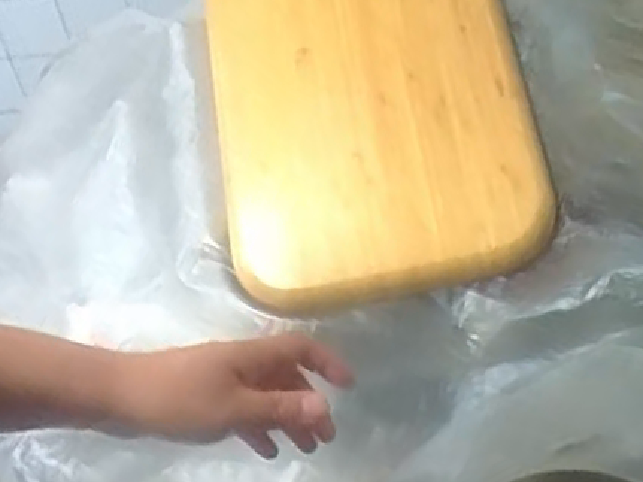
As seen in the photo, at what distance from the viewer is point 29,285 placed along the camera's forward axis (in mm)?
740

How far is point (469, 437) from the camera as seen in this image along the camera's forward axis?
0.56 meters

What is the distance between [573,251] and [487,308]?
71mm

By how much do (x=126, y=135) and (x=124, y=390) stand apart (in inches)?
13.19

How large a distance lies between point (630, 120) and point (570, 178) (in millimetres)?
62

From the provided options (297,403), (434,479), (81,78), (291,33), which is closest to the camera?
(297,403)

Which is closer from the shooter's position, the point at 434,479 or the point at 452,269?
the point at 434,479

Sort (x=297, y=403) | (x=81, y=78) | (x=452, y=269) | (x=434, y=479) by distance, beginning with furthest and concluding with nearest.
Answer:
(x=81, y=78) > (x=452, y=269) > (x=434, y=479) > (x=297, y=403)

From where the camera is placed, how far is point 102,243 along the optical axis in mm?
726

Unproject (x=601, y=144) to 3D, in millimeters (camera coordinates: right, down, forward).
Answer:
(191, -66, 579)

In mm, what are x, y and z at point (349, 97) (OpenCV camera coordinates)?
(21, -109, 644)

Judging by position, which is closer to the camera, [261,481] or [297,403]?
[297,403]

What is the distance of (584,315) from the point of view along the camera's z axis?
571 mm

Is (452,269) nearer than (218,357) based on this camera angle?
No

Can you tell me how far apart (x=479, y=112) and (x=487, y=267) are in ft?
0.39

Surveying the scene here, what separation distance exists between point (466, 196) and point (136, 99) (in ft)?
0.99

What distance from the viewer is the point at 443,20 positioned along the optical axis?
65.5cm

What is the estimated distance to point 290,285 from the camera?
0.61m

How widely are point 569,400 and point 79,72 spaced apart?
20.95 inches

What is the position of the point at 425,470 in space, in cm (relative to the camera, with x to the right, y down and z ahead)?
(6.6, 14.5, 55.1)

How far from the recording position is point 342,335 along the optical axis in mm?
608

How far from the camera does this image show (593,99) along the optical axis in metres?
0.59

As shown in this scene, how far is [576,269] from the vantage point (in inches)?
22.85
